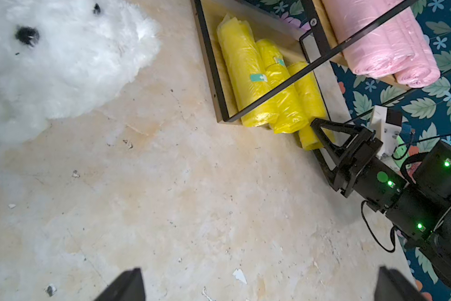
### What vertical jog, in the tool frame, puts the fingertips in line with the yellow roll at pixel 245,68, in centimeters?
It's 4.9 centimeters down in the gripper's frame.

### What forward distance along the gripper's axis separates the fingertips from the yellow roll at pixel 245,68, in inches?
12.9 inches forward.

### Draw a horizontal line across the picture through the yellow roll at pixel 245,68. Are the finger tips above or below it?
The finger tips appear below the yellow roll at pixel 245,68 in the picture.

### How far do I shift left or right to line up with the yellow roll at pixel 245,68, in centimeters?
2.7 centimeters left, roughly.

